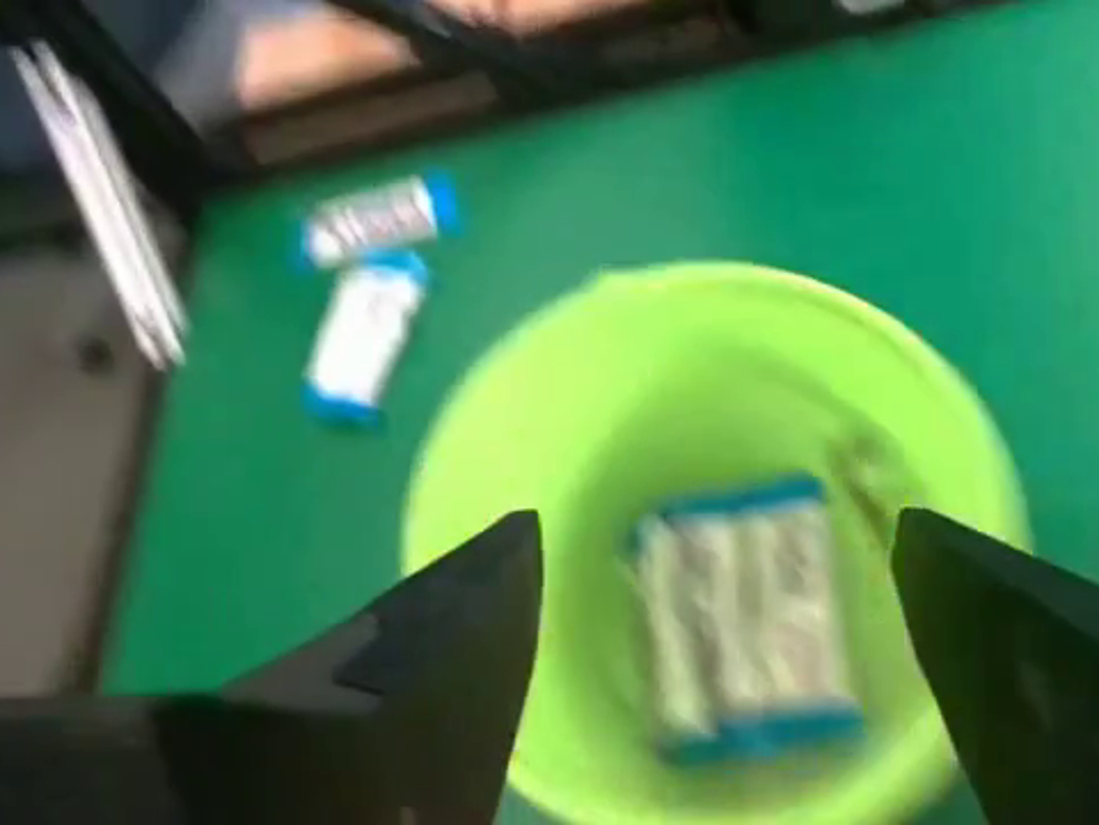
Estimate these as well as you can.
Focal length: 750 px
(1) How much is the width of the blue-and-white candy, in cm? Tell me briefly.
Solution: About 6.5 centimetres across.
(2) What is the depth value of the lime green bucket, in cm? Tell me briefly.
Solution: Maybe 25.4 centimetres.
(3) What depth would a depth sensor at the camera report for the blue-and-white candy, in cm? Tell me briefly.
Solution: 25.8 centimetres from the camera.
